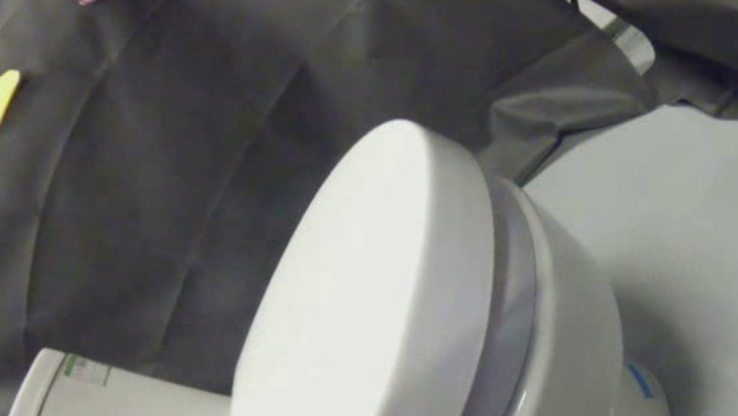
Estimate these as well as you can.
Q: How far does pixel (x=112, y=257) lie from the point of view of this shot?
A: 89.3 centimetres
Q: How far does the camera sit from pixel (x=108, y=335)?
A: 93.4 centimetres
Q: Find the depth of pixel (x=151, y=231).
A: 91.5 centimetres
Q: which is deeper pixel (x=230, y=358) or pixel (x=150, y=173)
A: pixel (x=230, y=358)
